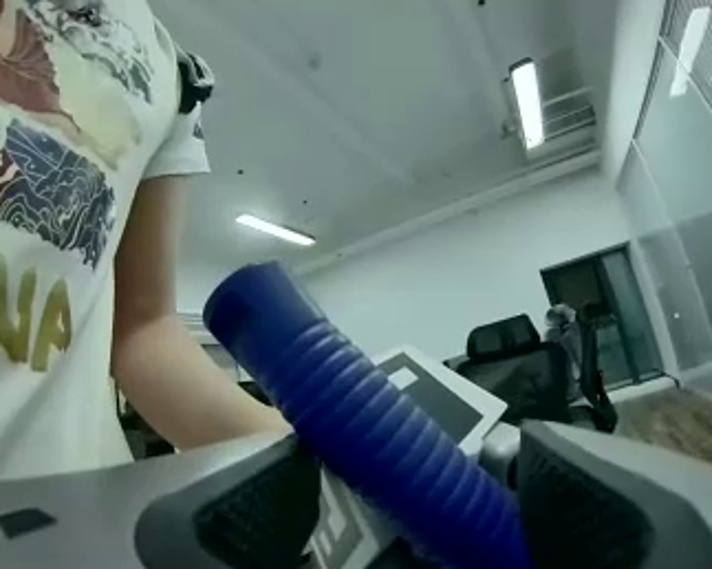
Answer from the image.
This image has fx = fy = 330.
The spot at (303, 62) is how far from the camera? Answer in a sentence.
I'd say 2.72 m.
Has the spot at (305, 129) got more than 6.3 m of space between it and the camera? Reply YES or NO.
NO
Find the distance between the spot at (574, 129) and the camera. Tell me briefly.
3.27 m or so.
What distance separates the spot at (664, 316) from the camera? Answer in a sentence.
The camera is 2.86 m from the spot at (664, 316).
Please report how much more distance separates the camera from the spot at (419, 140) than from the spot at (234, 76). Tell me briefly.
Estimated 1.26 m.
